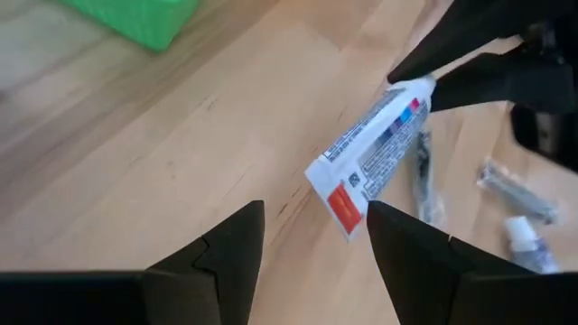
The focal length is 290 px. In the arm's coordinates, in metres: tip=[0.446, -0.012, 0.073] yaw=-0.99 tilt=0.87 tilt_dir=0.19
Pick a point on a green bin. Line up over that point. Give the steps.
Green bin: pixel (149, 21)
Where the gripper would land: (257, 247)
Gap right in the image ~ -0.080 m
Gap up in the image ~ 0.108 m
Image right, in the arm's axes = (cos(yaw), sin(yaw)) = (cos(-0.99), sin(-0.99)) = (0.549, -0.836)
Image up, in the arm's axes = (-sin(yaw), cos(yaw)) = (0.836, 0.549)
Move = gap right * image right + gap up * image up = -0.080 * (0.549, -0.836) + 0.108 * (0.836, 0.549) = (0.046, 0.126) m
New position = tip + move = (0.446, -0.012) + (0.046, 0.126) = (0.492, 0.114) m
Length of the move = sqrt(0.046**2 + 0.126**2) = 0.134 m
Lined up already (within 0.02 m)? 0.134 >= 0.02, so no
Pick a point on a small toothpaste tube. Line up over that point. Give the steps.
Small toothpaste tube: pixel (533, 255)
Where the gripper would land: (257, 247)
Gap right in the image ~ 0.225 m
Gap up in the image ~ 0.004 m
Image right, in the arm's axes = (cos(yaw), sin(yaw)) = (cos(-0.99), sin(-0.99)) = (0.549, -0.836)
Image up, in the arm's axes = (-sin(yaw), cos(yaw)) = (0.836, 0.549)
Move = gap right * image right + gap up * image up = 0.225 * (0.549, -0.836) + 0.004 * (0.836, 0.549) = (0.127, -0.186) m
New position = tip + move = (0.446, -0.012) + (0.127, -0.186) = (0.573, -0.198) m
Length of the move = sqrt(0.127**2 + (-0.186)**2) = 0.225 m
Lined up already (within 0.02 m)? 0.225 >= 0.02, so no
